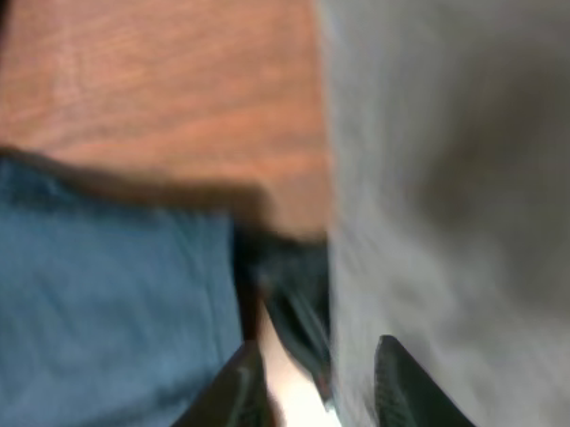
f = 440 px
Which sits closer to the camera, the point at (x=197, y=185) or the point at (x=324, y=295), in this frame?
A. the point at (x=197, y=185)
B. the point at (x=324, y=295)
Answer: B. the point at (x=324, y=295)
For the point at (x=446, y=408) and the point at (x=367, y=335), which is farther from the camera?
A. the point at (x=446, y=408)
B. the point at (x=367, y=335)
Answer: B. the point at (x=367, y=335)
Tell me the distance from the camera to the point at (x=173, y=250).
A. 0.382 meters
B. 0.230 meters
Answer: B. 0.230 meters
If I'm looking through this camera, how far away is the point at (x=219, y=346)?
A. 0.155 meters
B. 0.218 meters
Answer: B. 0.218 meters
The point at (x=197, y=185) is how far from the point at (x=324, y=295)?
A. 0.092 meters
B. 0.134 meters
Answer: A. 0.092 meters
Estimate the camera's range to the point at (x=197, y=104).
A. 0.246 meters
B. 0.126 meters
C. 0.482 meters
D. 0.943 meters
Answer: A. 0.246 meters
